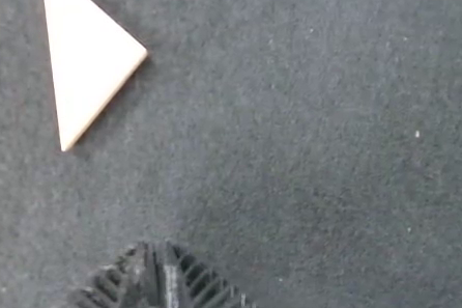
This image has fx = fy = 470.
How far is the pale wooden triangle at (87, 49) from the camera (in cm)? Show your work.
True size ≈ 2.3 cm
Edges: (50, 54), (141, 43)
Size in the image = √((141 − 50)² + (54 − 43)²) = 92 px
Distance from the camera = focal length × true size / size in the image = 470 × 2.3 / 92 = 11.8 cm
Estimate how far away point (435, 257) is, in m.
0.141
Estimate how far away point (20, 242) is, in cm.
13.6
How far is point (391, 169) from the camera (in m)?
0.136
